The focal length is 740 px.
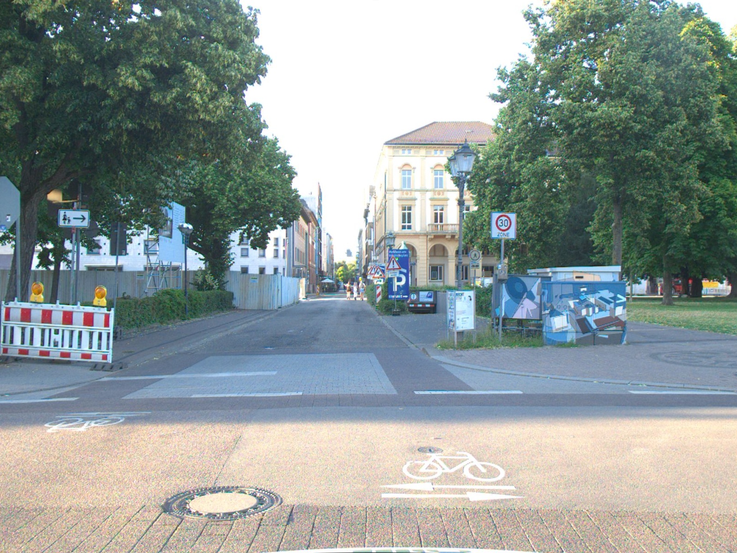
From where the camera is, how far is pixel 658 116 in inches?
1088

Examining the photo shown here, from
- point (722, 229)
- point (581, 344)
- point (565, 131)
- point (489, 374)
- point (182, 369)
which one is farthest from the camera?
point (722, 229)

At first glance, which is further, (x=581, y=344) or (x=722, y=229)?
(x=722, y=229)

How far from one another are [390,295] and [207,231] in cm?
1069

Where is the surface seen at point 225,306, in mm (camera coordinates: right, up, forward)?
(-7628, -1525, 39763)

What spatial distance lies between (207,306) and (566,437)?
2977 cm

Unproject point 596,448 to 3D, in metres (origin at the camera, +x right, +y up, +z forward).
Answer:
(2.00, -1.43, 6.53)

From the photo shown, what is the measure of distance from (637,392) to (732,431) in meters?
2.86

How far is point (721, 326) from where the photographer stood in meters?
21.2

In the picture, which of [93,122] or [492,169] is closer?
[93,122]

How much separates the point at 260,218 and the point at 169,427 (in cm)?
3886

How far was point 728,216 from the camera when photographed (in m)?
35.7

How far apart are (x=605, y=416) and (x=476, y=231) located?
147 ft

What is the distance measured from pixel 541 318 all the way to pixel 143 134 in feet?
33.2

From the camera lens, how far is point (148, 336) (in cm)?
2149

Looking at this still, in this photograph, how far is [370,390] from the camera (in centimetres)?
1031

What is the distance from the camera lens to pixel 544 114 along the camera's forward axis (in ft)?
96.9

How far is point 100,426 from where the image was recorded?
7.66 metres

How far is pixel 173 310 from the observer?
28226mm

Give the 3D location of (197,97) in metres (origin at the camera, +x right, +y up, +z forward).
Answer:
(-3.29, 3.30, 14.35)

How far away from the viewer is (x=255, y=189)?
128 feet

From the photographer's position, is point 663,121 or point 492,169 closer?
point 663,121

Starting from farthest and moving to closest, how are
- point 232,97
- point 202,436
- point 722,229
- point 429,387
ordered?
point 722,229, point 232,97, point 429,387, point 202,436
